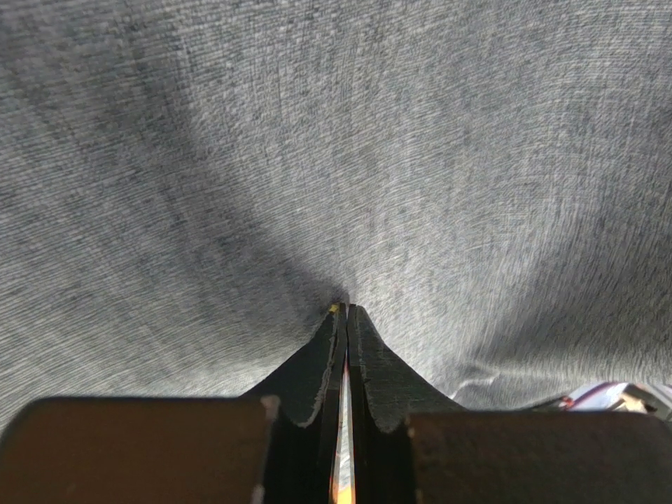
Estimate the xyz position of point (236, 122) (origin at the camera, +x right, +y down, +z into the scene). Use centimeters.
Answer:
(-2.0, -2.6, 9.1)

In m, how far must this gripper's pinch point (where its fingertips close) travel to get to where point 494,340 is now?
0.098

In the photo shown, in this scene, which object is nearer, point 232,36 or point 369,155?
point 232,36

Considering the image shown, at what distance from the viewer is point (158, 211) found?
0.308ft

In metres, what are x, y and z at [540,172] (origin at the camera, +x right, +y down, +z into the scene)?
(0.072, -0.028, 0.158)

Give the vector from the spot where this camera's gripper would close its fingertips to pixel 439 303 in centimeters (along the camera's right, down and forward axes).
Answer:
(3.8, 0.0, 3.2)

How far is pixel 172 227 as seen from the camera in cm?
9.8

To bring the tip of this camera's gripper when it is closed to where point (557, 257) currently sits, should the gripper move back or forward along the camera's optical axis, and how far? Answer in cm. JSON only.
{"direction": "forward", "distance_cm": 3.6}

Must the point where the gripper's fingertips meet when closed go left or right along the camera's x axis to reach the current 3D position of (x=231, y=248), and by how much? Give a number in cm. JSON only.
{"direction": "left", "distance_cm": 2.8}

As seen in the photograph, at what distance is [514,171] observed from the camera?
15.4 cm

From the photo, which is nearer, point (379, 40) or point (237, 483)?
point (237, 483)

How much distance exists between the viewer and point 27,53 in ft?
0.223

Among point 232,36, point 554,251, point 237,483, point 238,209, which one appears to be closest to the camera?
point 237,483

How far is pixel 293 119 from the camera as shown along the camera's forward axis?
0.098 meters

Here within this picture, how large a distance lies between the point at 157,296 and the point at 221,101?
47 millimetres

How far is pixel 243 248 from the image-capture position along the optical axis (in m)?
0.111

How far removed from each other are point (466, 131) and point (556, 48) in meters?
0.034

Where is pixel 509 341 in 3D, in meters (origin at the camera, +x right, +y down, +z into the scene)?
(0.083, 0.043, 0.213)

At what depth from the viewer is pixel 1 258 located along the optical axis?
0.269ft

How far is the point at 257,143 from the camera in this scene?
0.097 meters

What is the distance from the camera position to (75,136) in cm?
7.8

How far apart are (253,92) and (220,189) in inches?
0.85

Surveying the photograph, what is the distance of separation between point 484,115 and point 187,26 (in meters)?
0.088

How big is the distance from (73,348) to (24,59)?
2.41 inches

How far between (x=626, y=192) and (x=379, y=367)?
134 mm

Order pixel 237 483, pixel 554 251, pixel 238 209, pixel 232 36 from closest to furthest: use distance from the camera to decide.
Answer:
pixel 237 483 < pixel 232 36 < pixel 238 209 < pixel 554 251
